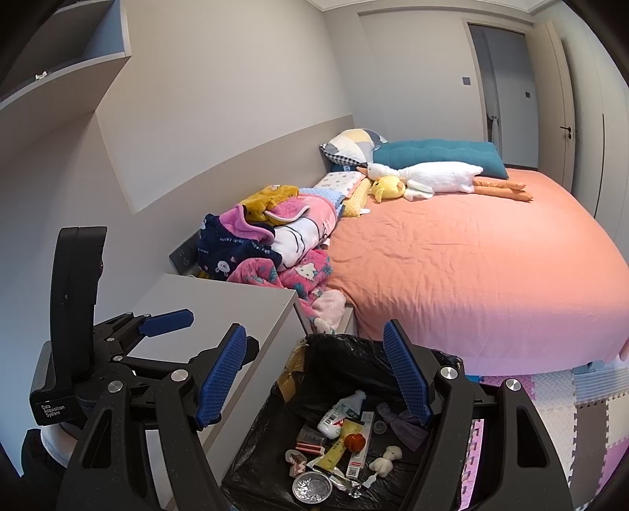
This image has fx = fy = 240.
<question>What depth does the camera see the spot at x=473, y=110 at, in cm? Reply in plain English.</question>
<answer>From the viewpoint of this photo, the spot at x=473, y=110 is 182.4 centimetres away.</answer>
